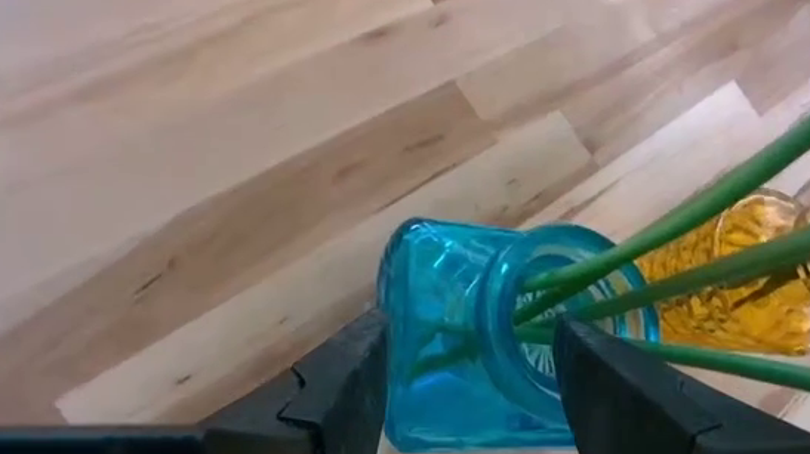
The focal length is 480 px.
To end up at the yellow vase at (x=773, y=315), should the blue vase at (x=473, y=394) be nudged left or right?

right

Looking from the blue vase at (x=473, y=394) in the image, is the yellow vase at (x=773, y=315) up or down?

up

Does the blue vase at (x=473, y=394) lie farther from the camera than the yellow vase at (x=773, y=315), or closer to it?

closer

